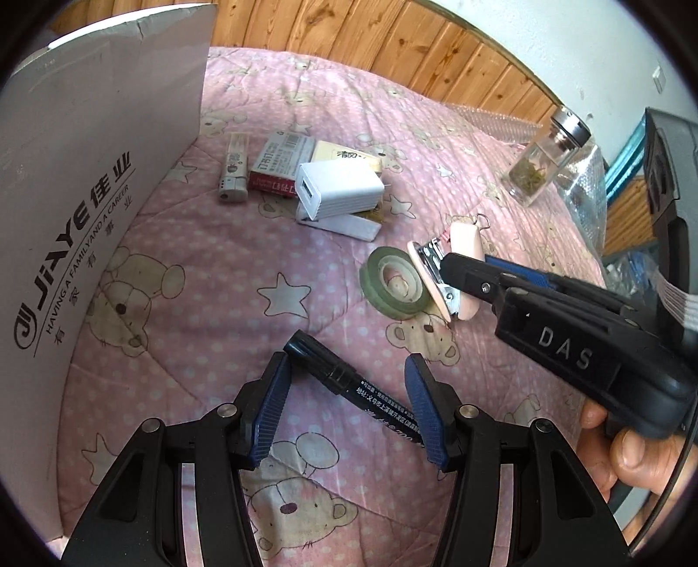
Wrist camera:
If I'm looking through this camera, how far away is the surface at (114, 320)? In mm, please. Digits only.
98

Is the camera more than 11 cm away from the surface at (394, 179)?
yes

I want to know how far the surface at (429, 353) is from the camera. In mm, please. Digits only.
154

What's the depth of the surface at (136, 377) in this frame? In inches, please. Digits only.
3.6

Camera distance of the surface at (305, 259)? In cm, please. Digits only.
15.6

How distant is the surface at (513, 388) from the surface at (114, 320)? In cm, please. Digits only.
25.8

